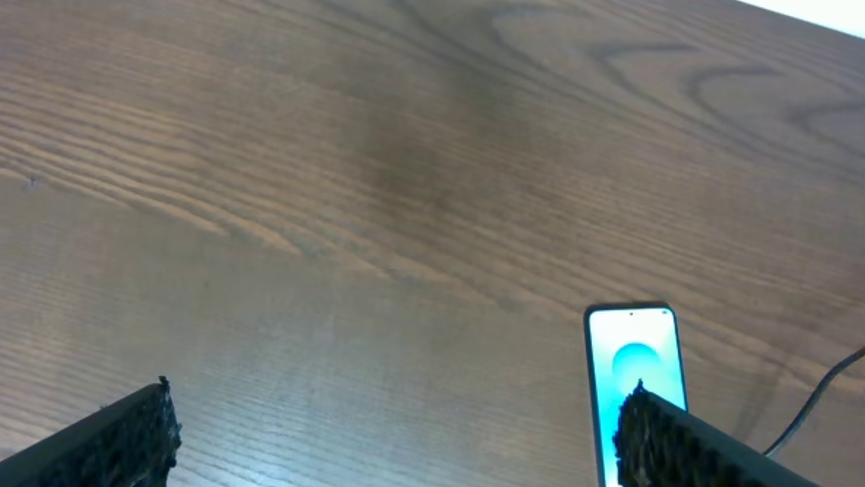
**Question:** I want to know the distance between the gripper fingertips and the phone @ (630, 360).
**Answer:** 33.8 centimetres.

